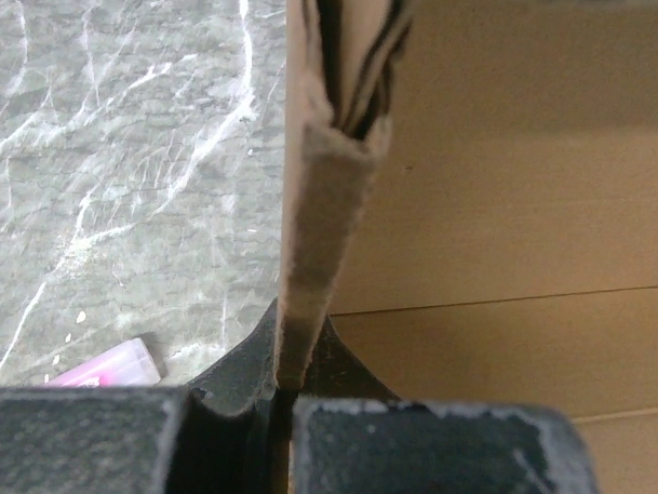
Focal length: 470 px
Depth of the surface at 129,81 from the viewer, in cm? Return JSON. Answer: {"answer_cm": 25.5}
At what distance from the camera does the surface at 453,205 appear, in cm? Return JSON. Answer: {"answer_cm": 15.6}
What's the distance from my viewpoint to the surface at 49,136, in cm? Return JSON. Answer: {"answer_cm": 24.0}
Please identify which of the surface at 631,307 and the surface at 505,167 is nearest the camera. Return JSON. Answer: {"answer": "surface at 505,167"}
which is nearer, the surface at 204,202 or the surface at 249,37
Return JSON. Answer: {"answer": "surface at 204,202"}
